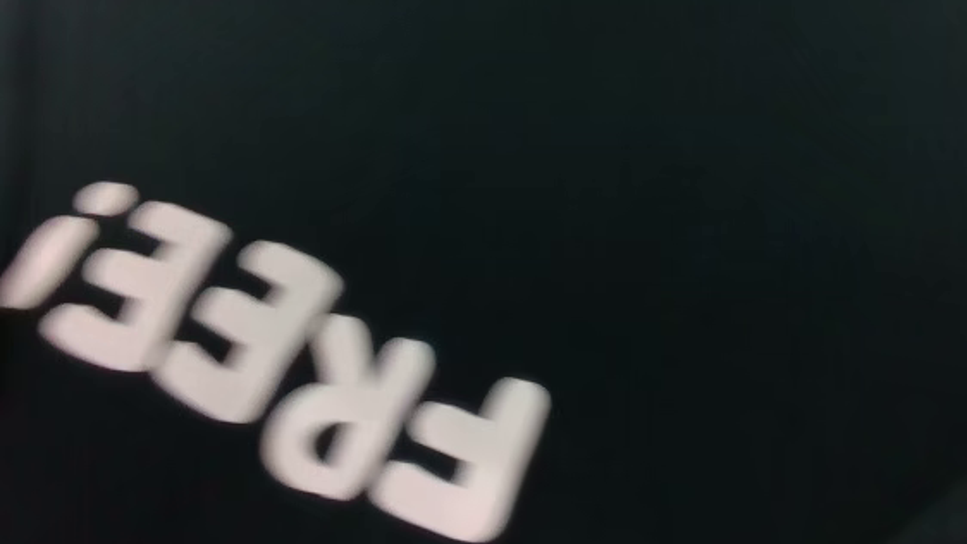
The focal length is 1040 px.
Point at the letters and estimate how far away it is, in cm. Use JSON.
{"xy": [277, 355], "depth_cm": 30.4}
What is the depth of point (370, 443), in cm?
28.7
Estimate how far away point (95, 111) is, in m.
0.36
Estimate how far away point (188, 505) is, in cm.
28.5
